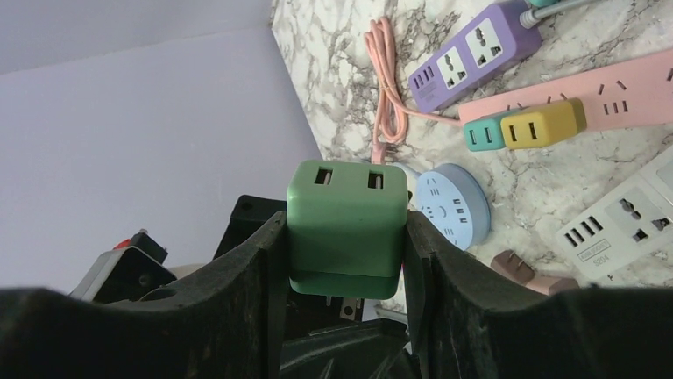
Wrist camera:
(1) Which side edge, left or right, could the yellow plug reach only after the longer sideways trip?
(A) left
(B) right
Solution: A
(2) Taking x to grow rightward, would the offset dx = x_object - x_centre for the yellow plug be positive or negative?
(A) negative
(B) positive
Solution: B
